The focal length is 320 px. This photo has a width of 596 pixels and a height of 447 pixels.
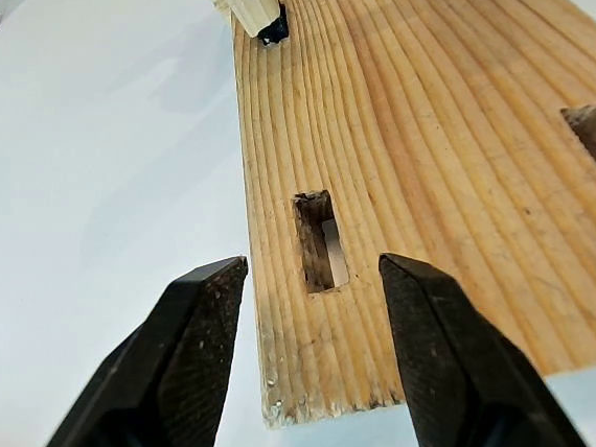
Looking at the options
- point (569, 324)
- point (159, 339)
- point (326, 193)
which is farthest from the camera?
point (326, 193)

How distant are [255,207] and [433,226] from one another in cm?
7.2

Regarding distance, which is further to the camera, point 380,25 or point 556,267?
point 380,25

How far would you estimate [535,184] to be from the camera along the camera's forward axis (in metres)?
0.110

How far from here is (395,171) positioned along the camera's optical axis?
12.8cm

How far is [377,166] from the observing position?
0.431 feet

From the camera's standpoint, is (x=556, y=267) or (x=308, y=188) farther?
(x=308, y=188)

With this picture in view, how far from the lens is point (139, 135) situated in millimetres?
224

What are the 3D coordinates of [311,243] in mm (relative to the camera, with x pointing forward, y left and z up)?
(129, -5, -8)

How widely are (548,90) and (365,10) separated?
0.105 meters

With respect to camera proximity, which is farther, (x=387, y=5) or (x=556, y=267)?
(x=387, y=5)

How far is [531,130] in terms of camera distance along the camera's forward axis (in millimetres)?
119

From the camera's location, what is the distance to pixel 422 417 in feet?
0.218

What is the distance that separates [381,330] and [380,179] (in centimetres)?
6.0

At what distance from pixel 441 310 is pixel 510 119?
0.098 meters

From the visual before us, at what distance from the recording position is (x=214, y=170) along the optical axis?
0.605 ft

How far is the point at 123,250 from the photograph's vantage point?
172mm

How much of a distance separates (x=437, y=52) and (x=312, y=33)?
0.071m

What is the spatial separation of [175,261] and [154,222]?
0.105 ft

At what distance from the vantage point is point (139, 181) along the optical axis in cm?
19.9

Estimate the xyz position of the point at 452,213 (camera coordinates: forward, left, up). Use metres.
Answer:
(0.113, -0.055, 0.003)

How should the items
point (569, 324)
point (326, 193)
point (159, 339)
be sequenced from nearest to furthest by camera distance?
point (159, 339)
point (569, 324)
point (326, 193)

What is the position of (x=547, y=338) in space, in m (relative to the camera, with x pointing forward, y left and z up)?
(0.088, -0.071, -0.033)
